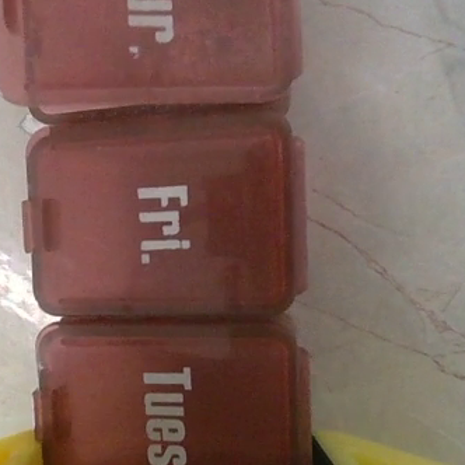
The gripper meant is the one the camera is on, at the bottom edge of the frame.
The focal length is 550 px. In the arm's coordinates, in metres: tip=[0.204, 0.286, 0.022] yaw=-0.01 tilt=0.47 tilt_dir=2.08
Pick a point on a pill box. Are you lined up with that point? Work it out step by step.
Pill box: pixel (157, 214)
Going straight down, the gripper lands at: (180, 458)
Error right in the image ≈ 0.001 m
Error up in the image ≈ 0.041 m
Image right, in the arm's axes = (cos(yaw), sin(yaw)) = (cos(-0.01), sin(-0.01)) = (1.000, -0.010)
Image up, in the arm's axes = (-sin(yaw), cos(yaw)) = (0.010, 1.000)
Move = error right × image right + error up × image up = 0.001 × (1.000, -0.010) + 0.041 × (0.010, 1.000) = (0.001, 0.041) m
Target = tip + move = (0.204, 0.286) + (0.001, 0.041) = (0.205, 0.327) m
Length of the move = √(0.001² + 0.041²) = 0.041 m
Lined up (within 0.02 m)? 0.041 ≥ 0.02, so no
